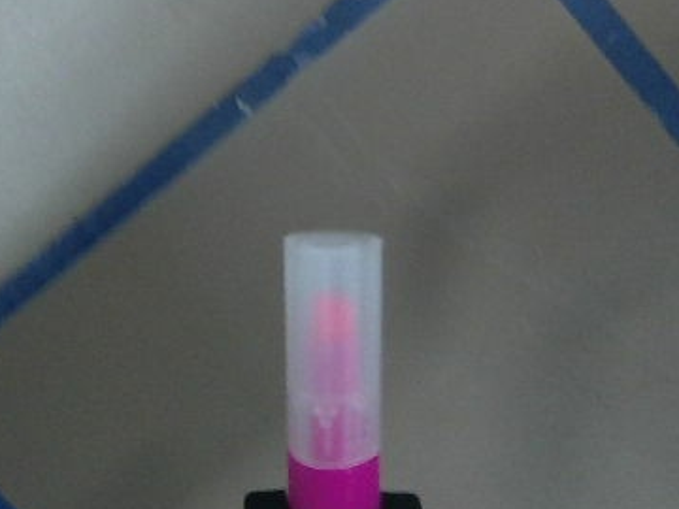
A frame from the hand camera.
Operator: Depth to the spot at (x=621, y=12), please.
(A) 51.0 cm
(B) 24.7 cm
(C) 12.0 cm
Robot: B
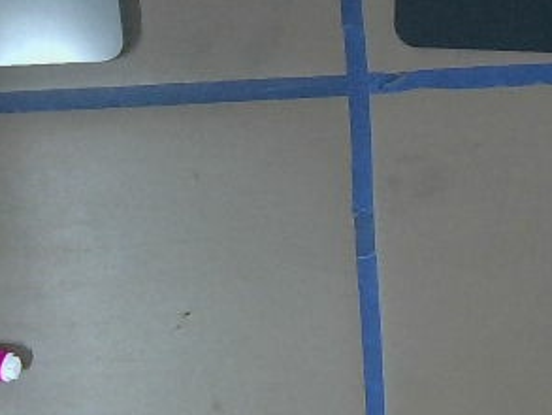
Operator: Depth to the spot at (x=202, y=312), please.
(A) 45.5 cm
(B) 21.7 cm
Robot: A
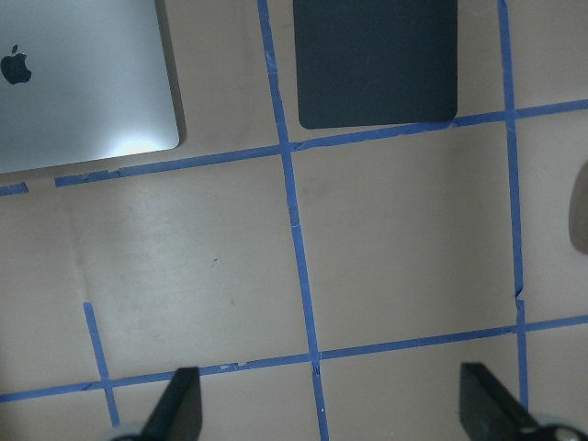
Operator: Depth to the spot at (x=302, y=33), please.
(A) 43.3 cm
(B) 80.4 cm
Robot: A
